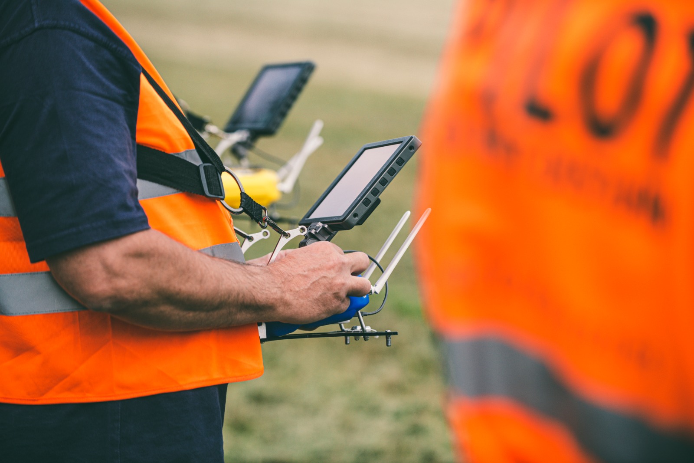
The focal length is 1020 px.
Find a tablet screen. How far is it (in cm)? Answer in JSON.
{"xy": [354, 181], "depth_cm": 127.2}
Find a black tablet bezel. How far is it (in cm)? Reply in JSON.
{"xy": [367, 191], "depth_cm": 121.7}
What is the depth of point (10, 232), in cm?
106.8
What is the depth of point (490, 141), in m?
0.84
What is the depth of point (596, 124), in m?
0.78
